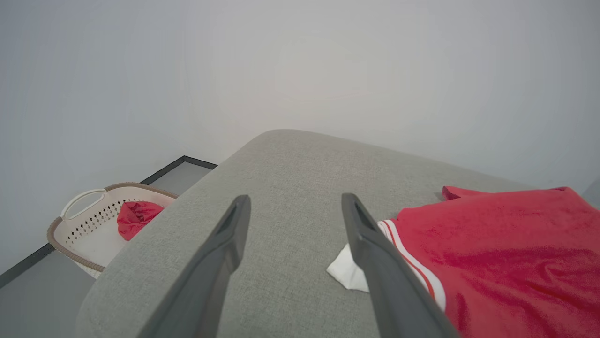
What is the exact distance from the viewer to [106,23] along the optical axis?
614 mm

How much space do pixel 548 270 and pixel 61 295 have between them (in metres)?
0.934

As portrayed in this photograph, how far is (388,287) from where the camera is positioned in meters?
0.064

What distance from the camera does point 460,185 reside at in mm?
394

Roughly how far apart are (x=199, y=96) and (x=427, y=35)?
2.469 feet

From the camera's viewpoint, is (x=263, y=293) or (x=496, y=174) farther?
(x=496, y=174)

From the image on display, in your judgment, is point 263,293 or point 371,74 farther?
point 371,74

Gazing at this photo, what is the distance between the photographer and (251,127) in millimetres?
853

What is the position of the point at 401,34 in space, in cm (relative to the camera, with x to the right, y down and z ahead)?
(25.2, -35.7, 55.7)

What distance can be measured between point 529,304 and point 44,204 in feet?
3.262

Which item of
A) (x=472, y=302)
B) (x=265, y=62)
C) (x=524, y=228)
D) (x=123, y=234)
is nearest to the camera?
(x=472, y=302)

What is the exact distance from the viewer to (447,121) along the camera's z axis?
630 millimetres

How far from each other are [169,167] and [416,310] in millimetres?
1140

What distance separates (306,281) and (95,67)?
2.696ft

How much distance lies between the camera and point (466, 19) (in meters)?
0.499

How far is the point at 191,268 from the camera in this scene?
0.067 m

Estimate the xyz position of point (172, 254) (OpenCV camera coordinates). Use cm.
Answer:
(-14.7, 8.7, 26.3)

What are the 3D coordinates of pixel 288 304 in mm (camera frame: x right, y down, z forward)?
(-11, 123, 223)

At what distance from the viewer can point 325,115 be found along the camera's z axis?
734 millimetres

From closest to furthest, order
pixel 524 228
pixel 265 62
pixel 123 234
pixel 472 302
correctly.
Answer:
pixel 472 302, pixel 524 228, pixel 123 234, pixel 265 62

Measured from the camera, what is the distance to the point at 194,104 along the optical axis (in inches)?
34.77

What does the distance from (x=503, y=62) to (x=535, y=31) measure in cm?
7.9
